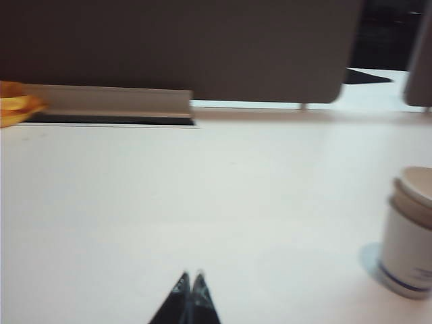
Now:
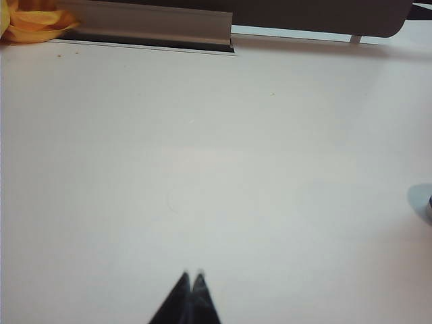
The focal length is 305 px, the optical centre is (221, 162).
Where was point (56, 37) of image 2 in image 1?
[23, 120]
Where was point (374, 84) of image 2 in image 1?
[323, 148]
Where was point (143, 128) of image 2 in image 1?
[108, 209]
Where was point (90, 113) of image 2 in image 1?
[54, 198]
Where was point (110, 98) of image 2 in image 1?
[75, 181]
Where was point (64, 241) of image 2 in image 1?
out of view
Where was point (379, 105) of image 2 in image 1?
[327, 168]
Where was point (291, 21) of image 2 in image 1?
[246, 95]
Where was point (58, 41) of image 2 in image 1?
[25, 124]
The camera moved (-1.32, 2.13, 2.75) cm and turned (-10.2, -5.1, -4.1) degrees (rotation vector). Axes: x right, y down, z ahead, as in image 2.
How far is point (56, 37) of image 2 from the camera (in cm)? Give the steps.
In image 1: (23, 120)
Lens distortion: small
Without the rotation = (23, 120) rotated by (10.2, 5.1, 4.1) degrees = (57, 53)
Disparity in y = 53 − 37 = 16 px
Pixels from centre = 53 − 162 = -109 px
Depth = (focal length × move down − pixels from centre × move ahead) ÷ disparity = (305 × 2.13 − (-109) × 2.75) ÷ 16 = (649.65 − (-299.75)) ÷ 16 = 949.4 ÷ 16 = 59.3 cm
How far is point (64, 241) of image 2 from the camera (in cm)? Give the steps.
In image 1: out of view, so can't triangulate
Depth by eye ≈ 24.0 cm
